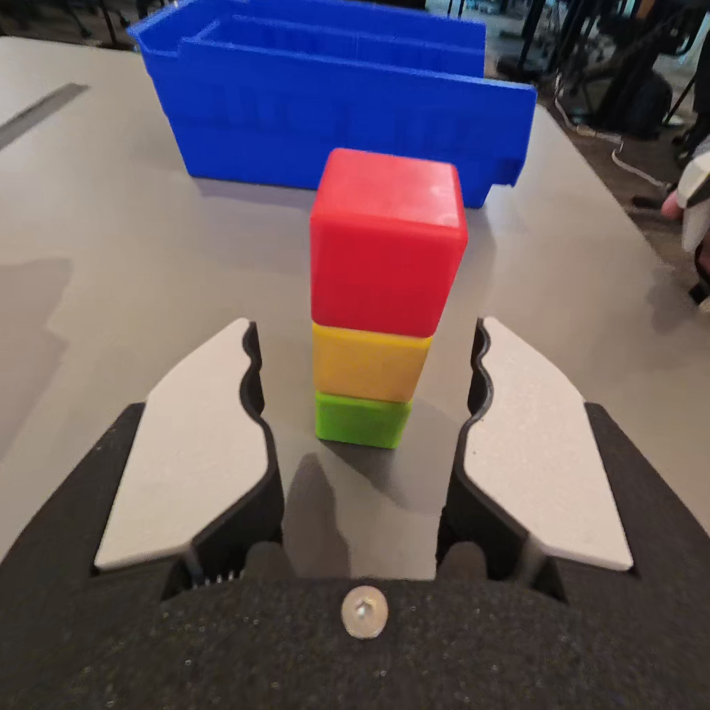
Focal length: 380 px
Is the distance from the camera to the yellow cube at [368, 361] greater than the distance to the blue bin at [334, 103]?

No

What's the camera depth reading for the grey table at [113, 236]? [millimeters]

279

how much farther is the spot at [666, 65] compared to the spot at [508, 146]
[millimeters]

3157

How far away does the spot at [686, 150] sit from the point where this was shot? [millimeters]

2311

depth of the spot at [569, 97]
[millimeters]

2837

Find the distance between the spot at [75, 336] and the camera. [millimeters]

221

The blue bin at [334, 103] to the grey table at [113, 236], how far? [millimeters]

186

